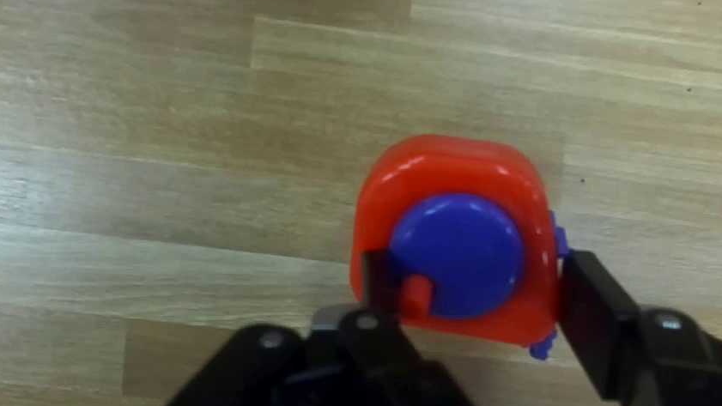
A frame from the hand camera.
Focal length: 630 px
- depth from camera for pixel (x=206, y=321)
Roughly is fine.
- Roughly 22 centimetres.
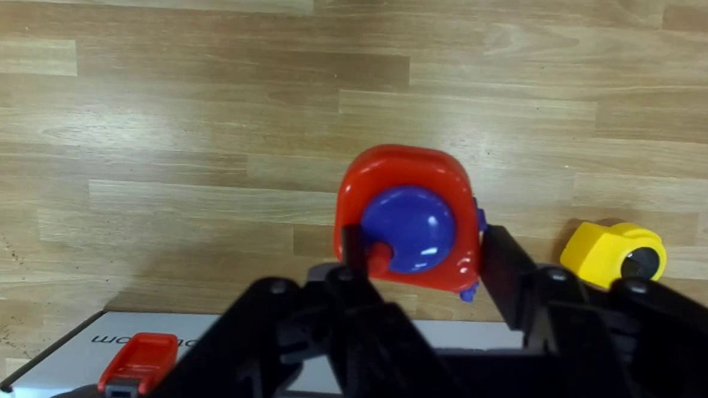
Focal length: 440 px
- depth from camera for pixel (x=535, y=146)
Roughly is fine.
- Roughly 35 centimetres.
